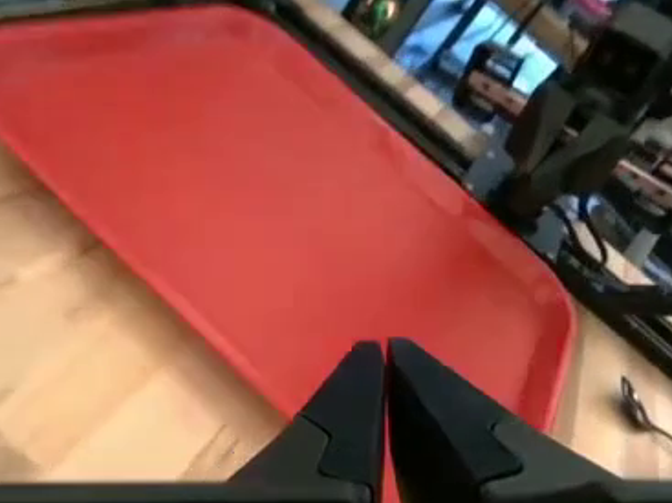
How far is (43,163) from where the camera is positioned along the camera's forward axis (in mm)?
330

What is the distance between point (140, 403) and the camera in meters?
0.291

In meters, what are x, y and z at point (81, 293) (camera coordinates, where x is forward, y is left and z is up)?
(0.313, 0.136, -0.022)

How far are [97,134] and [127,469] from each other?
0.231 meters

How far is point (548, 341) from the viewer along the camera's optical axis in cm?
52.3

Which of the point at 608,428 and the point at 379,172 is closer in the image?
the point at 608,428

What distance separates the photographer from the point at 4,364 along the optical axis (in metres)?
0.267

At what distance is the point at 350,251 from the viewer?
1.523 ft

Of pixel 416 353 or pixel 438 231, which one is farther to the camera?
pixel 438 231

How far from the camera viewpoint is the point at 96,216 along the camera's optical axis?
12.80 inches

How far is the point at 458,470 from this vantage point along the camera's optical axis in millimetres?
64

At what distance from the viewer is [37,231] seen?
324 mm

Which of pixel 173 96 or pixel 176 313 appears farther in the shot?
pixel 173 96

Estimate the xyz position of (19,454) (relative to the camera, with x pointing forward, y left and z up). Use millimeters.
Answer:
(247, 135, -86)

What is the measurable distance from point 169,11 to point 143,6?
0.89 inches

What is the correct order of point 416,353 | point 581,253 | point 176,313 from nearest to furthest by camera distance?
1. point 416,353
2. point 176,313
3. point 581,253

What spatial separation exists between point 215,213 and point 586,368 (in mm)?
362

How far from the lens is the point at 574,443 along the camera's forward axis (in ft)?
1.503

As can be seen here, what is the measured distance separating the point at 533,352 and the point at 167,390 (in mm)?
327

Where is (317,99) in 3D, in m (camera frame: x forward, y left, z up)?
(0.595, 0.018, 0.152)

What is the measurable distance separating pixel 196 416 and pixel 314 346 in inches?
3.84

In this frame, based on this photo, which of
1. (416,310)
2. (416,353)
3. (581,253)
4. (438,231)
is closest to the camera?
(416,353)

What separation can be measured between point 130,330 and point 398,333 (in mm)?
193
